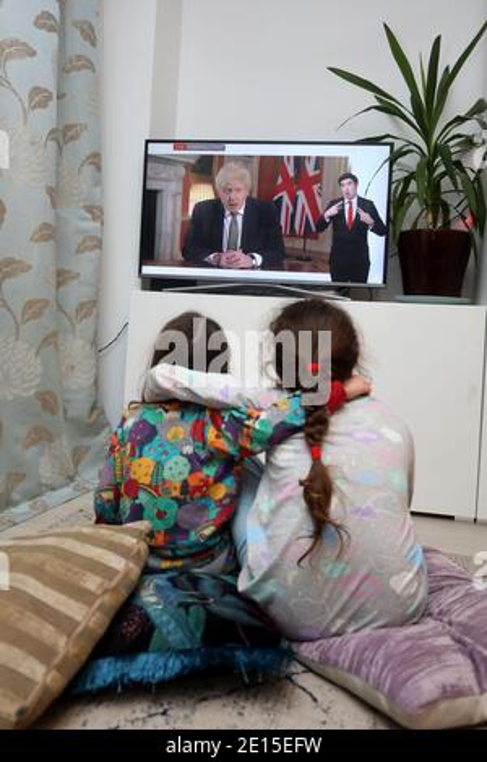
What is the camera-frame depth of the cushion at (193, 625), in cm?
90.1
